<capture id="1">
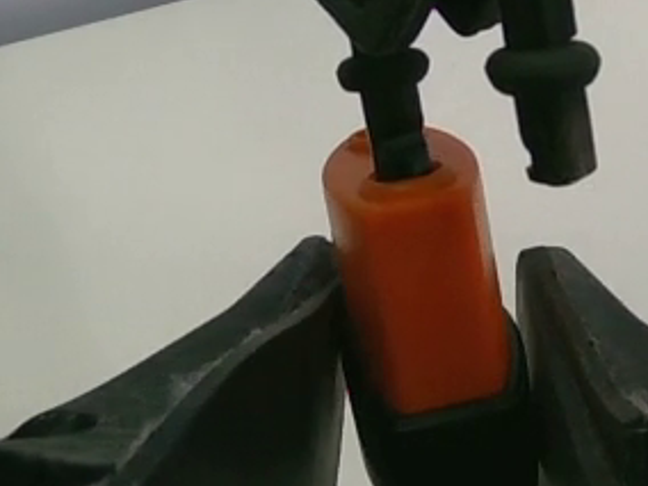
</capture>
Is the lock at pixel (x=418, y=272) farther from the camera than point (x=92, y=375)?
No.

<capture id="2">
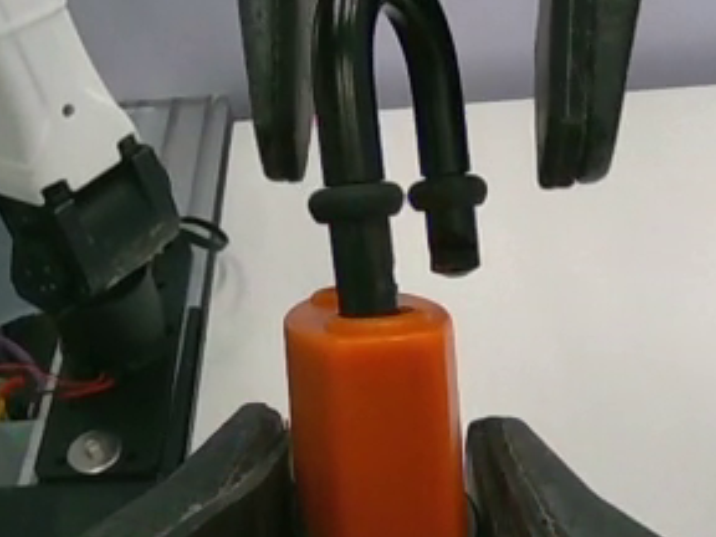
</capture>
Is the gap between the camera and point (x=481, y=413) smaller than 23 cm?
No.

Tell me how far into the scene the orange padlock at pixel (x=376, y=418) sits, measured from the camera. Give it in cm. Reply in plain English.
I'd say 10.6 cm.

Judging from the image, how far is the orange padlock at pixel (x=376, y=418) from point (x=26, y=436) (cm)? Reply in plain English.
approx 51.5 cm

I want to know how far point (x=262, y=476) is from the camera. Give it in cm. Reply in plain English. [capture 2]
Around 11.0 cm.

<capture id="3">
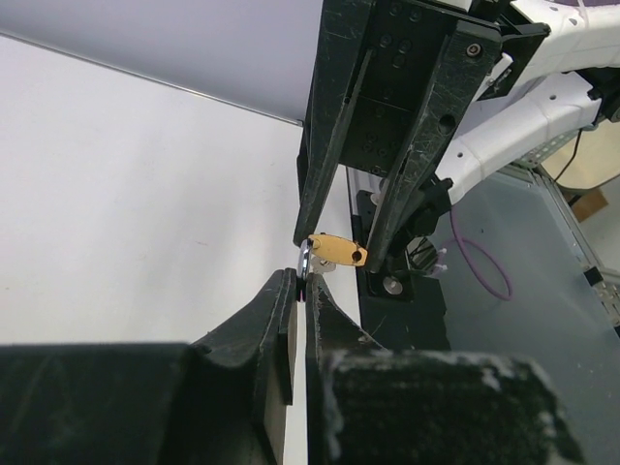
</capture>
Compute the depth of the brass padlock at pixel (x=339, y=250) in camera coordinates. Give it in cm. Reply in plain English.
It's 18.3 cm away.

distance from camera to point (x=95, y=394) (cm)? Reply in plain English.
Somewhere near 3.2 cm.

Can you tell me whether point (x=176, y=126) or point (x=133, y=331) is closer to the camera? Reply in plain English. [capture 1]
That's point (x=133, y=331).

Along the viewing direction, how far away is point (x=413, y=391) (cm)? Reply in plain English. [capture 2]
I'd estimate 10.6 cm.

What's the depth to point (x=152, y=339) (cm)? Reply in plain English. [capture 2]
It's roughly 59.1 cm from the lens.

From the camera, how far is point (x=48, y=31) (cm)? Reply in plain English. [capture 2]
Estimated at 46.7 cm.

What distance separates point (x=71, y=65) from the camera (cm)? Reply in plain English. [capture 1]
Roughly 72.1 cm from the viewpoint.

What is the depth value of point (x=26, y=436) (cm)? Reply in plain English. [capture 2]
Maybe 57.6 cm.

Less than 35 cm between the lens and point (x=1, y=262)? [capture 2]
No.

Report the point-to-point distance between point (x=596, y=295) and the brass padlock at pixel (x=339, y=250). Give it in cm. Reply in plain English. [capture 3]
The distance is about 76.1 cm.

